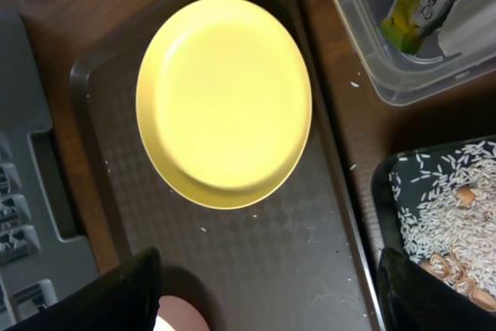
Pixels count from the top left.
(1) In the frame, are the jaws right or left of the white napkin at 484,21?
Solution: left
(2) Toward the yellow plate at 225,97: must the white napkin at 484,21 shift left or right in the frame?
Solution: left
(3) On screen, relative to the yellow plate at 225,97, is the white napkin at 484,21 up or down?
Solution: up
(4) fingertips past the white napkin at 484,21 after moving the gripper 17 cm forward? Answer yes or no.
Solution: yes
(5) If the robot picked up the white napkin at 484,21 and set it down at the yellow plate at 225,97, would the object move farther from the camera or closer to the camera?
Solution: farther
